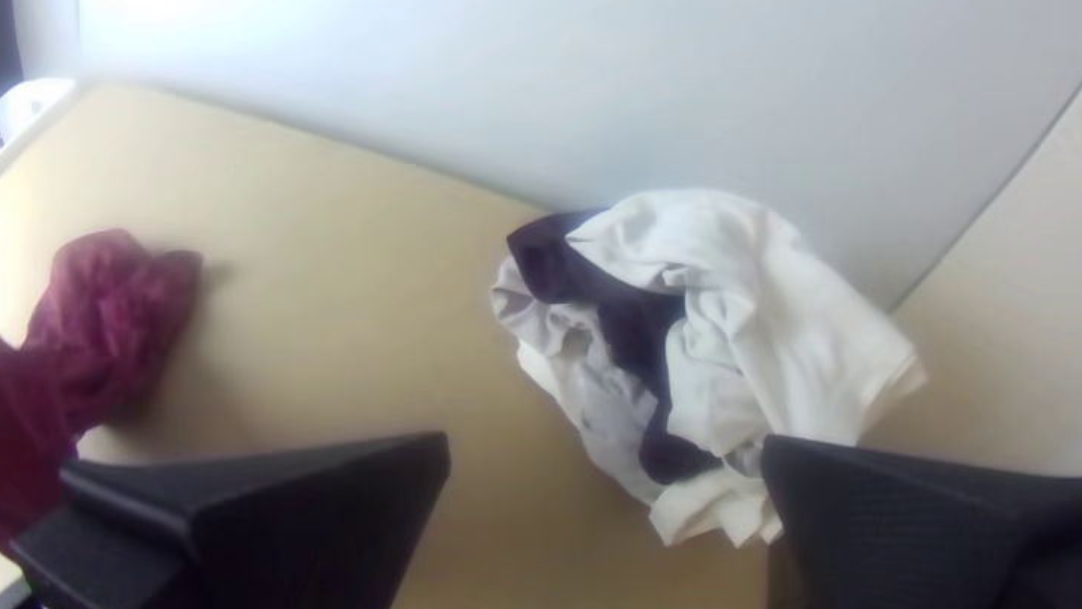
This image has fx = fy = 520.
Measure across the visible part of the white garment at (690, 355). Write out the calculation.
True size ≈ 23.1 cm
Opposite edges: (586, 447), (810, 251)
Size in pixels = √((810 − 586)² + (447 − 251)²) = 298 px
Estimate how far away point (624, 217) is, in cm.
37.5
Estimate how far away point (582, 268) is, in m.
0.371
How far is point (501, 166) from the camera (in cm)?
72.3
